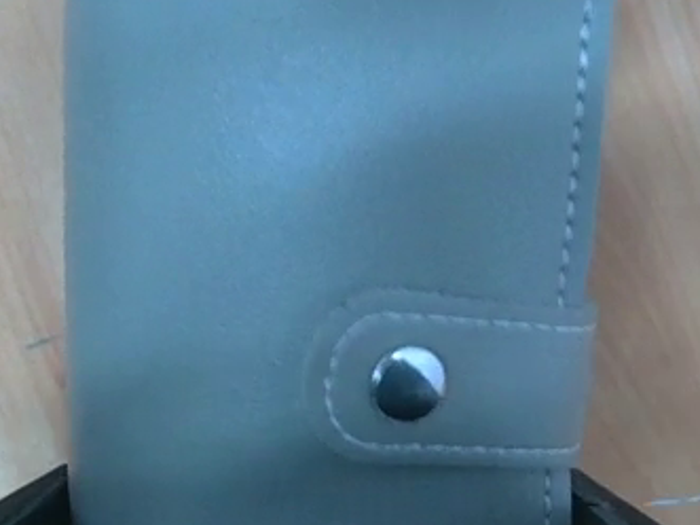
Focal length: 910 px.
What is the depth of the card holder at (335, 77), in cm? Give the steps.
Actual span ≈ 6.8 cm
Edges: (67, 321), (591, 338)
Apparent span = sqrt((591 - 67)^2 + (338 - 321)^2) = 524 px
Distance = focal length * actual span / apparent span = 910 * 6.8 / 524 = 11.8 cm
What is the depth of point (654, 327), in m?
0.15
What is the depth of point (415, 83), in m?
0.11
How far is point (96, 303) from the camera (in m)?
0.12
